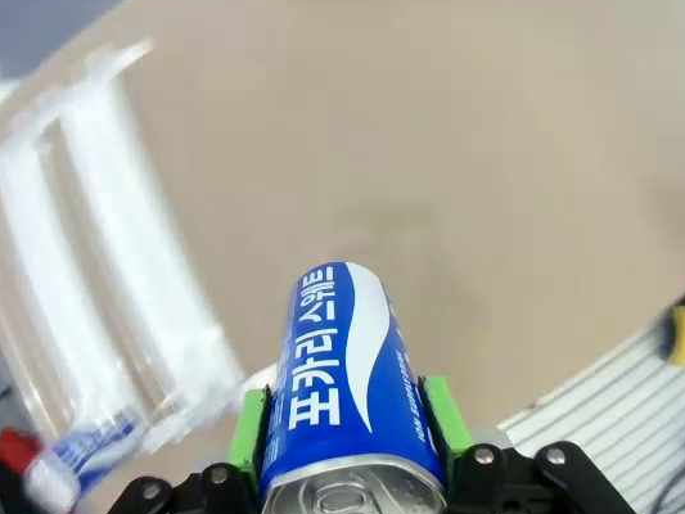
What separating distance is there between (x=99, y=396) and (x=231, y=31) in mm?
403

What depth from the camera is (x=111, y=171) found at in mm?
431

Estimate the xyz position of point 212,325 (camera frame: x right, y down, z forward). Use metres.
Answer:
(-0.122, 0.064, 0.422)

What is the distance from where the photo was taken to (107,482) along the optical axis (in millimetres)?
436

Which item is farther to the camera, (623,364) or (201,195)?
(623,364)

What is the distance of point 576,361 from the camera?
0.409 meters

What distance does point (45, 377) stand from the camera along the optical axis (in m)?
0.439

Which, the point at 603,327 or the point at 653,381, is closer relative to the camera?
the point at 603,327

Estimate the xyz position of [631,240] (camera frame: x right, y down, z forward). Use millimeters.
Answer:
(290, -19, 405)

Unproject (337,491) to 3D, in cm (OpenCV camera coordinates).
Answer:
(-0.1, 5.6, 10.1)

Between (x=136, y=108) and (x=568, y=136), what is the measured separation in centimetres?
43.4

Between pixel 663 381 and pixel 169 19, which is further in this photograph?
pixel 663 381

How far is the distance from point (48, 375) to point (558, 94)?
62.0cm

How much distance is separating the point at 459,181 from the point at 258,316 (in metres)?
0.224

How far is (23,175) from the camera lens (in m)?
0.438

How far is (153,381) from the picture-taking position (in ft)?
1.406

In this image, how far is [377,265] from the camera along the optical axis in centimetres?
42.0

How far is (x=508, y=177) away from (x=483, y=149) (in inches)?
1.37

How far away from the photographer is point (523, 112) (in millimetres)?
411

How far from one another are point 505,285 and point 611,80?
248 mm

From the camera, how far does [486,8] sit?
0.412m
